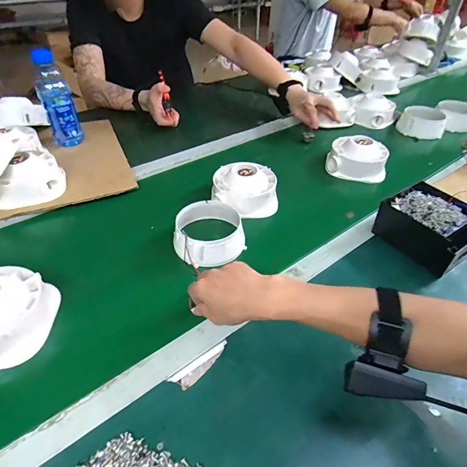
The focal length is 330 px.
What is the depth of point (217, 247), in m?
0.531
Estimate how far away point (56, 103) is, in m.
0.736
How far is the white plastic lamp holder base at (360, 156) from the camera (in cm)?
76.6
